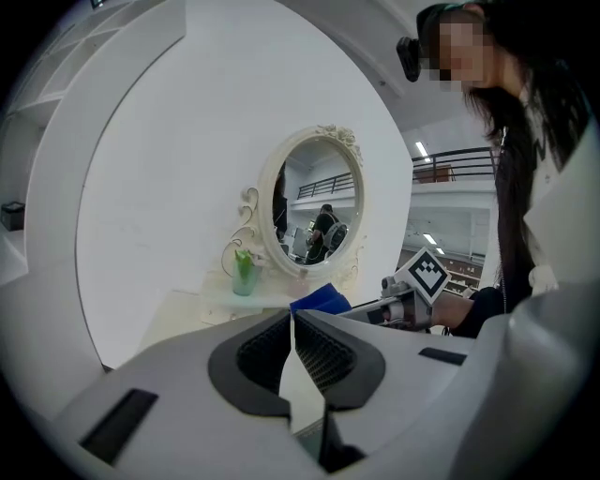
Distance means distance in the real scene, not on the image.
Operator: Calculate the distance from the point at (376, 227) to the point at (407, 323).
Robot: About 28.5 inches, straight-line.
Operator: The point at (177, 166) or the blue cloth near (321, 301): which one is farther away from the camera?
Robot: The point at (177, 166) is deeper.
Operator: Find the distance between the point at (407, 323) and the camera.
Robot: Looks like 5.7 inches.
